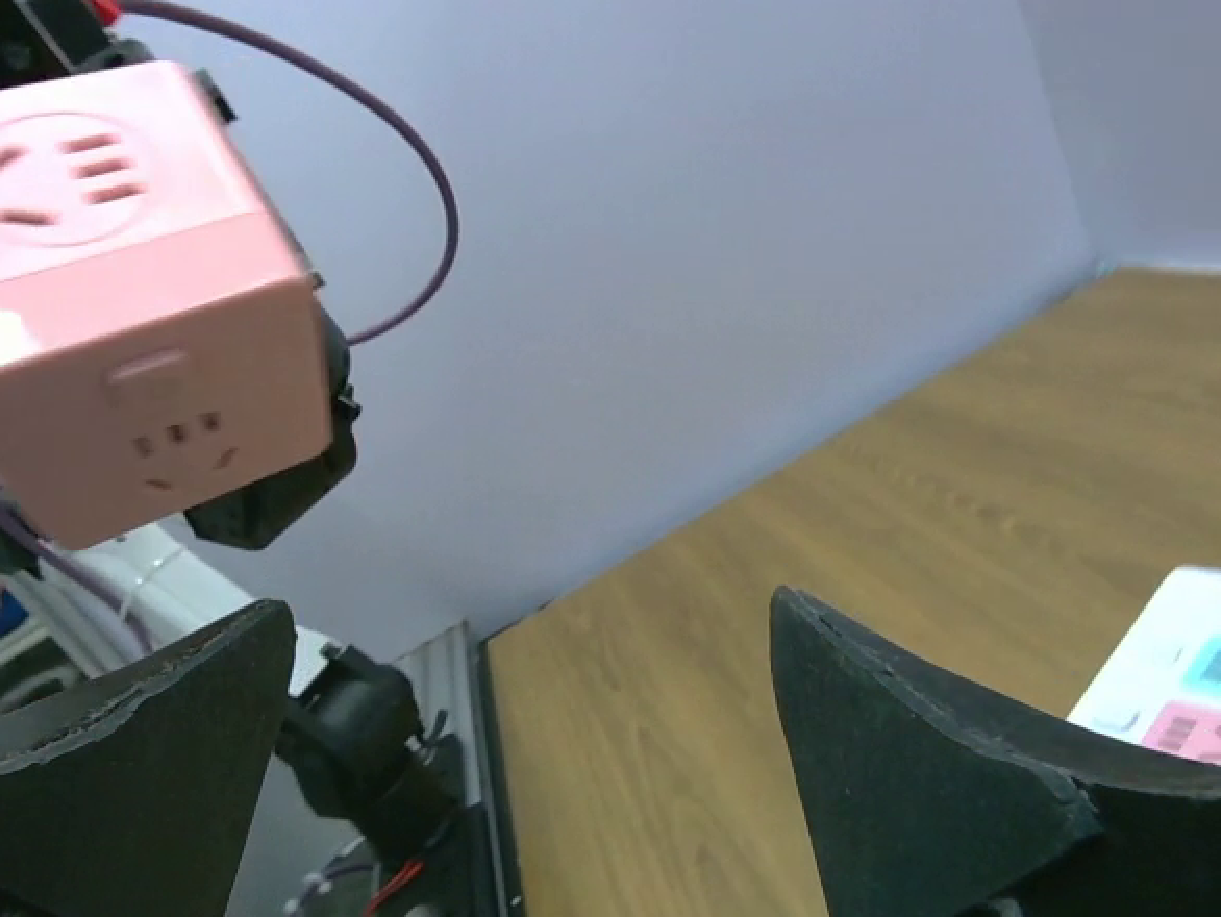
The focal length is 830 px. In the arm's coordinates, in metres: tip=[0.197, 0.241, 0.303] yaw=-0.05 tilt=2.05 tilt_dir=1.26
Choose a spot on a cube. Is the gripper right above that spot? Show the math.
Cube: pixel (107, 313)
Spot straight below the gripper: below the image
Offset right in the image: about -0.035 m
Offset up in the image: about -0.003 m
Image right, in the arm's axes = (cos(yaw), sin(yaw)) = (cos(-0.05), sin(-0.05)) = (0.999, -0.050)
Image up, in the arm's axes = (-sin(yaw), cos(yaw)) = (0.050, 0.999)
Move = offset right * image right + offset up * image up = -0.035 * (0.999, -0.050) + (-0.003) * (0.050, 0.999) = (-0.035, -0.001) m
Goal = tip + move = (0.197, 0.241) + (-0.035, -0.001) = (0.162, 0.240) m
Distance to move = sqrt((-0.035)^2 + (-0.001)^2) = 0.035 m
Lined up (within 0.02 m)? 0.035 >= 0.02, so no
